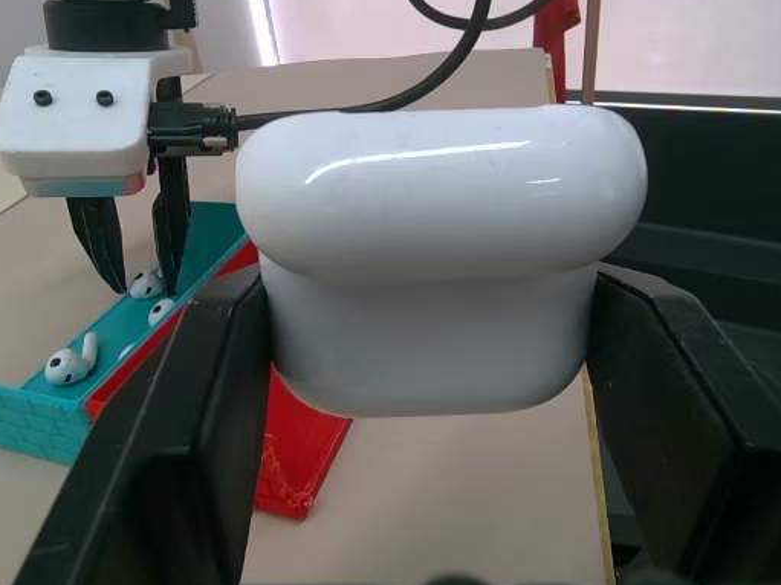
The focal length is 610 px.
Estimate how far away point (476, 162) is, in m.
0.07
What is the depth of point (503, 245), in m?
0.07
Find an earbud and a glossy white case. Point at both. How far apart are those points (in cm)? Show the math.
Earbud: at (66, 367), depth ≈ 24.1 cm
Glossy white case: at (433, 242), depth ≈ 7.4 cm
Offset across the image ≈ 13.7 cm
Depth offset = 24.1 - 7.4 = 16.7 cm
Straight-line distance = √(offset across the image² + depth offset²) = √(13.7² + 16.7²) = 21.6 cm
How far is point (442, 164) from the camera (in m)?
0.07
